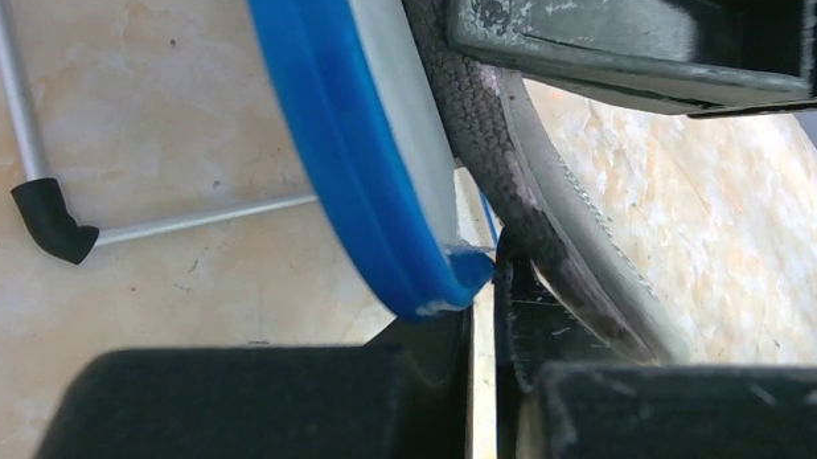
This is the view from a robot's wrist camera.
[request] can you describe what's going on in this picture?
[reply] it's a close-up with black gripper jaws along the bottom edge, nearly together, and a curved piece with a bright blue edge right by them. next to it there's a worn, curved dark grey piece and a scuffed dark part in the top right. behind it all is a beige, marble-patterned surface, with a thin silvery tube and a black corner joint on the left.
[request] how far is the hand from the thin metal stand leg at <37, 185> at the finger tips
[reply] 5.2 inches
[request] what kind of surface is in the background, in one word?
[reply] floor
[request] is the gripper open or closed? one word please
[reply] closed
